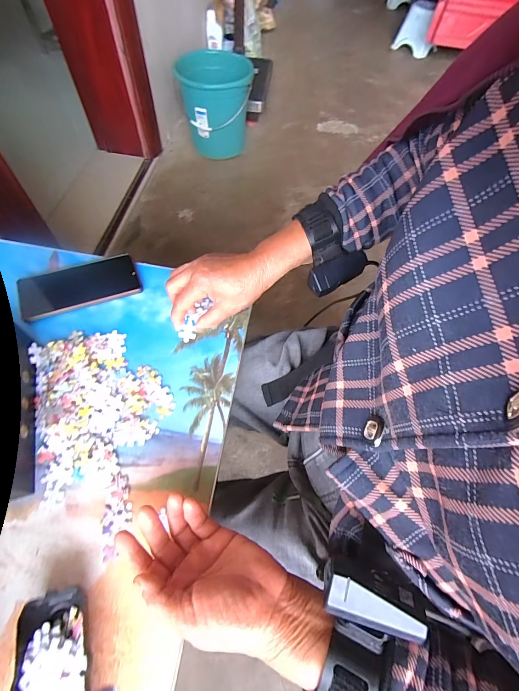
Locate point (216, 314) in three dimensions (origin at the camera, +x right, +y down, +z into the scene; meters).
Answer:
(-0.052, -0.037, 0.383)

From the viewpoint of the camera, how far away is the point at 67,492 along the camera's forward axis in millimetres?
329

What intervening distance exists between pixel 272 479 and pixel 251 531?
10.5 centimetres

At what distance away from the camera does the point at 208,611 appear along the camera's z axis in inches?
8.95

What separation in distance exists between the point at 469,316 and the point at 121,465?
351mm

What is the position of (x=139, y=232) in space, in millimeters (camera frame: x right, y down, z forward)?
(-450, -424, 1185)

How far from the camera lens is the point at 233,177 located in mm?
1408

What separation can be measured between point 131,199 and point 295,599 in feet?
4.468

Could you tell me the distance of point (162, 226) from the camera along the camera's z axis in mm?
1222

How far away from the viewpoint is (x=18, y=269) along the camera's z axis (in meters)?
0.465

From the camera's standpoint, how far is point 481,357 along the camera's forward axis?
0.533 ft

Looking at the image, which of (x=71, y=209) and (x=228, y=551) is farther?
(x=71, y=209)

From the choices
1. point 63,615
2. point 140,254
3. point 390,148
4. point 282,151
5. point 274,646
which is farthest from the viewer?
point 282,151

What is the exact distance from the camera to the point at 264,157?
4.785 feet

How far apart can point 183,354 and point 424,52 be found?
8.790ft

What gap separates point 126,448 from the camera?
0.355 meters

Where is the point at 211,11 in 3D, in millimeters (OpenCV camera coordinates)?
(-243, -1694, 1603)

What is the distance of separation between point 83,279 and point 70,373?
15.1cm

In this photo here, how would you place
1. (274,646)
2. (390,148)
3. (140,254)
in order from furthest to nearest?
(140,254) > (390,148) > (274,646)

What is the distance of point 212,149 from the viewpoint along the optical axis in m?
1.383

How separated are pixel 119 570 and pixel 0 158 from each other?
83.4 centimetres

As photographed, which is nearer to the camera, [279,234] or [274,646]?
[274,646]
